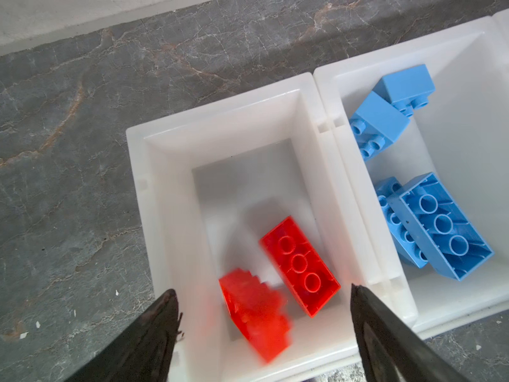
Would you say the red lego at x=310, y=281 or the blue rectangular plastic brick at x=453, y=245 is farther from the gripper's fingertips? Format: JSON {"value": "blue rectangular plastic brick"}
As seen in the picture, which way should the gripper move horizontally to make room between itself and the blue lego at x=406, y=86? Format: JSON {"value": "left"}
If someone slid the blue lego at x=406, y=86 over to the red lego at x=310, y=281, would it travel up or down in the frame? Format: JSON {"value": "down"}
